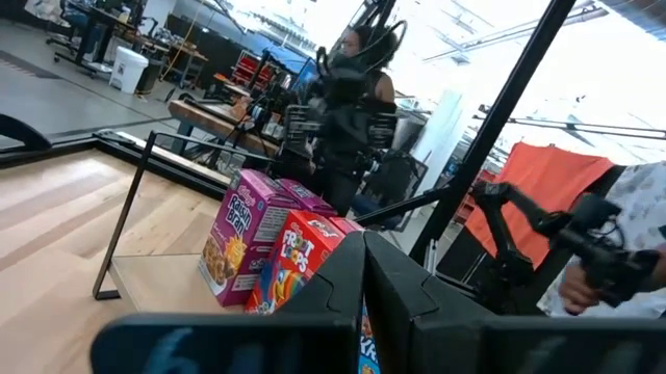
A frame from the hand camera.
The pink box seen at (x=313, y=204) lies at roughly 367 mm from the camera.
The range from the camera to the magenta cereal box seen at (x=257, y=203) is 324 mm.
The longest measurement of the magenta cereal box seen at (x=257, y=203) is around 136 mm.
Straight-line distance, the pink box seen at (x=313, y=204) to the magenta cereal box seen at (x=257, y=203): 67 mm.
